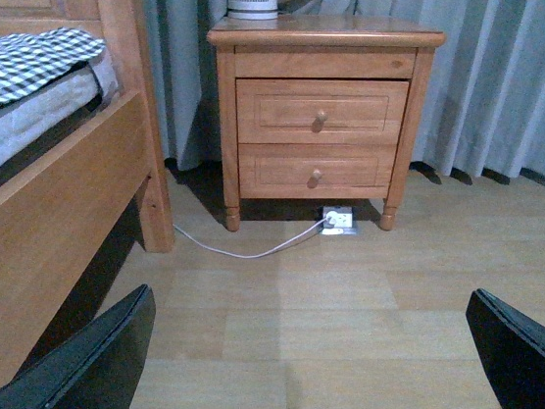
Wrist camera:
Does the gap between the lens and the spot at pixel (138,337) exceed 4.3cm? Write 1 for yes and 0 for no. 1
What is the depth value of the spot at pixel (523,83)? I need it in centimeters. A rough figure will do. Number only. 116
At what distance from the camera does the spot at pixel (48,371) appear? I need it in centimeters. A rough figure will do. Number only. 7
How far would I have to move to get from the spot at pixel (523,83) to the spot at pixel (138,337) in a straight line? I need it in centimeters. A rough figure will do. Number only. 138
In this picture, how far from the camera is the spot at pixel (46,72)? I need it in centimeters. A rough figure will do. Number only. 50
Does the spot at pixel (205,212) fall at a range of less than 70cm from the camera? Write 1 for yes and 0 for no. 0
